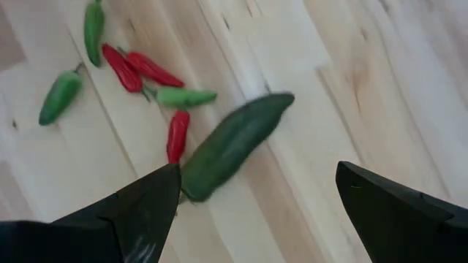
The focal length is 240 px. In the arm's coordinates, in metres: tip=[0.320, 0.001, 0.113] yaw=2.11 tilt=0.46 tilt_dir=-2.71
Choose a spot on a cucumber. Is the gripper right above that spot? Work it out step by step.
Cucumber: pixel (234, 145)
Where the gripper would land: (244, 165)
Gap right in the image ≈ -0.009 m
Gap up in the image ≈ 0.018 m
Image right, in the arm's axes = (cos(yaw), sin(yaw)) = (cos(2.11), sin(2.11)) = (-0.513, 0.858)
Image up, in the arm's axes = (-sin(yaw), cos(yaw)) = (-0.858, -0.513)
Move = gap right · image right + gap up · image up = -0.009 · (-0.513, 0.858) + 0.018 · (-0.858, -0.513) = (-0.011, -0.017) m
Target = tip + move = (0.320, 0.001) + (-0.011, -0.017) = (0.309, -0.016) m
Length of the move = √((-0.011)² + (-0.017)²) = 0.02025 m
Lined up (within 0.02 m)? 0.02025 ≥ 0.02, so no
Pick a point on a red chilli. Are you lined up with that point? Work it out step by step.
Red chilli: pixel (176, 135)
Where the gripper would land: (244, 165)
Gap right in the image ≈ -0.061 m
Gap up in the image ≈ 0.027 m
Image right, in the arm's axes = (cos(yaw), sin(yaw)) = (cos(2.11), sin(2.11)) = (-0.513, 0.858)
Image up, in the arm's axes = (-sin(yaw), cos(yaw)) = (-0.858, -0.513)
Move = gap right · image right + gap up · image up = -0.061 · (-0.513, 0.858) + 0.027 · (-0.858, -0.513) = (0.008, -0.066) m
Target = tip + move = (0.320, 0.001) + (0.008, -0.066) = (0.328, -0.065) m
Length of the move = √(0.008² + (-0.066)²) = 0.066 m
Lined up (within 0.02 m)? 0.066 ≥ 0.02, so no
